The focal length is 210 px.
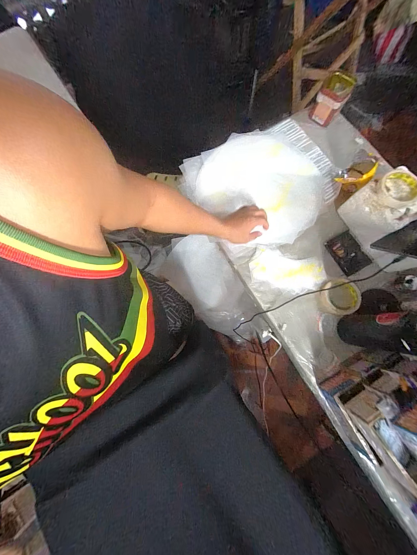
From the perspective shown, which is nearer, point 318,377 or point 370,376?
point 370,376

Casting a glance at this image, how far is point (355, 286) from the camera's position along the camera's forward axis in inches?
22.39

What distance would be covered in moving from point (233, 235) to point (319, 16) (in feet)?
4.719

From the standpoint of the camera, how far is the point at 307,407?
114.3 centimetres

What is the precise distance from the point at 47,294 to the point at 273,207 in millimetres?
631

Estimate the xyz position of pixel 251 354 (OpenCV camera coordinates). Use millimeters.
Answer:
(261, 468, 1269)

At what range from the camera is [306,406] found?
45.17 inches

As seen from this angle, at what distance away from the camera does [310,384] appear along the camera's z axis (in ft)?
1.758

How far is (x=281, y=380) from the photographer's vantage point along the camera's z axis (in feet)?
3.980

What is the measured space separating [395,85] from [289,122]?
6.849 ft

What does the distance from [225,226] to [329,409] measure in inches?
20.32

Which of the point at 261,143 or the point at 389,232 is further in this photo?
the point at 261,143

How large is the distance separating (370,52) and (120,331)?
9.505ft

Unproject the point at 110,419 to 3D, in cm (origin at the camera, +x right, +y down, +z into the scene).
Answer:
(-19.7, 28.5, 41.9)

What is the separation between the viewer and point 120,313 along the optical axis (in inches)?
8.05

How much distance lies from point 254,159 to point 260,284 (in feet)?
1.341

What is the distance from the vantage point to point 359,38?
143.2cm

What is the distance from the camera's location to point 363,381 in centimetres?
45.9

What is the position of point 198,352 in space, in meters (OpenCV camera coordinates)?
(-0.023, 0.169, 0.469)

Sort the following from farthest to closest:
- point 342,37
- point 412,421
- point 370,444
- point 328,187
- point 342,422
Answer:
point 342,37, point 328,187, point 342,422, point 370,444, point 412,421

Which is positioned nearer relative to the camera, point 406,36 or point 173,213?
point 173,213

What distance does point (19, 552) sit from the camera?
0.306m

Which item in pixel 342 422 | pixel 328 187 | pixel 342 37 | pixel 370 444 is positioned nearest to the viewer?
pixel 370 444
